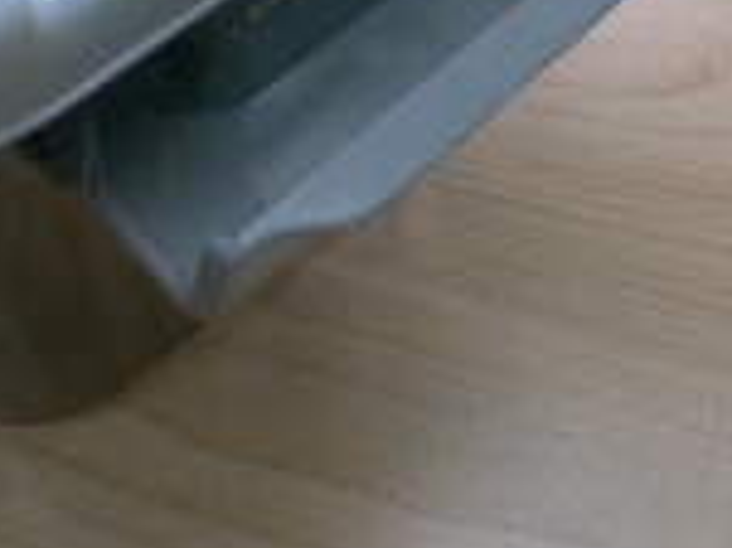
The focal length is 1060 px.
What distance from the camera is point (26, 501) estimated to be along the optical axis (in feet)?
0.600

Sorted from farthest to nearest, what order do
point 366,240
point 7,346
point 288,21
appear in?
point 366,240 → point 7,346 → point 288,21

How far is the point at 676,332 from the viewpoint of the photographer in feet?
0.695

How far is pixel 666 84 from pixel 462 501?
0.349 ft

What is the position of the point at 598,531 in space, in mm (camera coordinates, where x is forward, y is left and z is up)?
(193, -38, -43)

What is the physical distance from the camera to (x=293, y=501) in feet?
0.619

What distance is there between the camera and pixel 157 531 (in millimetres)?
184

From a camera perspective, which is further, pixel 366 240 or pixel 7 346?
pixel 366 240

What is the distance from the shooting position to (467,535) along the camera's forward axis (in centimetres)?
19.0

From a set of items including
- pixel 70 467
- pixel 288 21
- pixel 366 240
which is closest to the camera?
pixel 288 21

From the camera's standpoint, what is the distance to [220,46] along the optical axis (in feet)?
0.315

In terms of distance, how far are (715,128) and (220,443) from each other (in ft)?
0.412

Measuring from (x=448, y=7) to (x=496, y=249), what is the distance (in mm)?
94

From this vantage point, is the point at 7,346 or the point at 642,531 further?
the point at 642,531

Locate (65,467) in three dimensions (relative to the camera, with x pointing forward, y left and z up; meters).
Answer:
(0.187, 0.054, -0.035)

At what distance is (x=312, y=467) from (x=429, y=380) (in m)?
0.027

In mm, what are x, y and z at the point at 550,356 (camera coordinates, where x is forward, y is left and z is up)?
(207, -33, -15)

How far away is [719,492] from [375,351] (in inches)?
2.50

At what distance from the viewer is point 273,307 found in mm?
205

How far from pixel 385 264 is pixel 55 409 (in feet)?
0.229

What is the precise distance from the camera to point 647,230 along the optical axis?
0.222 metres

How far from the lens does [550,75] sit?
0.781ft
